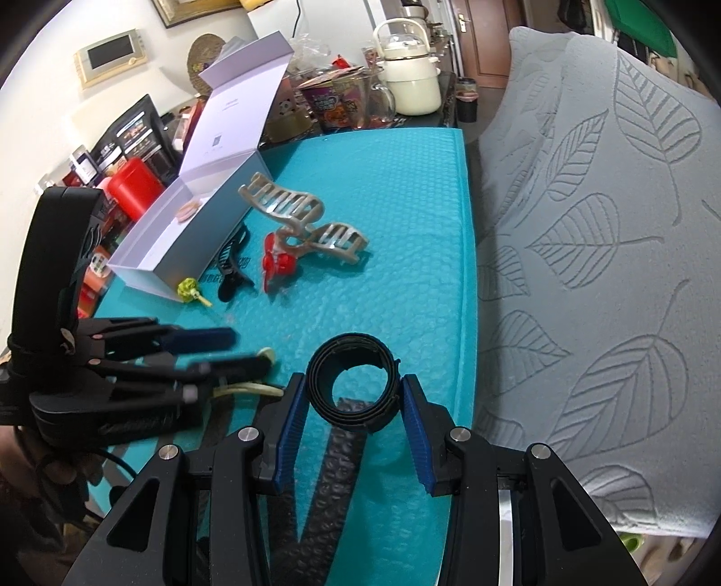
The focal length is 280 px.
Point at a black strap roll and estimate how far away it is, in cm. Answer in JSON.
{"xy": [346, 350], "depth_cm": 11.8}
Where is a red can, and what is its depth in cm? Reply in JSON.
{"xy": [134, 186], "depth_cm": 38.8}
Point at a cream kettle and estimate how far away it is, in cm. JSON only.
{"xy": [409, 74], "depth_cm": 33.1}
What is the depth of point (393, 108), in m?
0.348
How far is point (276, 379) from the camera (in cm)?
19.4
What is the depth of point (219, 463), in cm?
6.0
